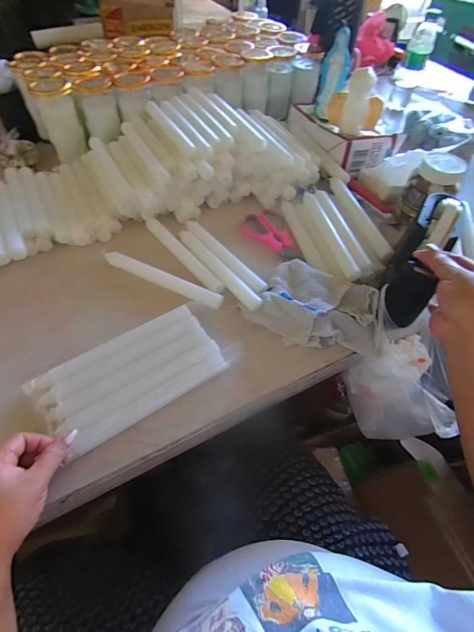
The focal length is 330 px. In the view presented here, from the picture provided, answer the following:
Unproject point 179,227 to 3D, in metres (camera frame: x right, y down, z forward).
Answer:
(-0.099, -0.153, 0.562)

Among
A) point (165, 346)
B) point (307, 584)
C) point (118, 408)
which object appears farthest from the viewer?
point (165, 346)

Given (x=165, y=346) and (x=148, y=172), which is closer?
(x=165, y=346)

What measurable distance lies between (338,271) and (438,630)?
0.39m

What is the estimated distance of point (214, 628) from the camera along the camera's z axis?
215mm

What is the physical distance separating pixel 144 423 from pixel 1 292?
1.005 feet

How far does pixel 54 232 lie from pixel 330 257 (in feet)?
1.43

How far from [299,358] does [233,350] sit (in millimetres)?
89

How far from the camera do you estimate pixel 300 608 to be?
20.0 centimetres

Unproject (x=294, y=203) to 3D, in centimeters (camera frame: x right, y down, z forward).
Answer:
(10.6, -20.9, 60.5)

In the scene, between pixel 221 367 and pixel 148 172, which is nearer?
pixel 221 367

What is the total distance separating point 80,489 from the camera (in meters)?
0.34

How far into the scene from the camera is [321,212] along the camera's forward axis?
0.56 metres

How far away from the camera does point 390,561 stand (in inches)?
15.99

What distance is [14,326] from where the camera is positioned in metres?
0.44

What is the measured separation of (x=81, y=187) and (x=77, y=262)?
165 millimetres

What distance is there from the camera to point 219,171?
21.71 inches

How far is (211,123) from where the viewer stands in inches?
22.41

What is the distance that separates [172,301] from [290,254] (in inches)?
7.99

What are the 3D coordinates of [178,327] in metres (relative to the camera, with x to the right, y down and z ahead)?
(-0.077, 0.016, 0.425)

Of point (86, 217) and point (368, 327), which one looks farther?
point (86, 217)

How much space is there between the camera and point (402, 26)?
1.12m

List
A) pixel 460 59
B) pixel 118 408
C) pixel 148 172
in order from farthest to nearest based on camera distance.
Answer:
pixel 460 59 → pixel 148 172 → pixel 118 408
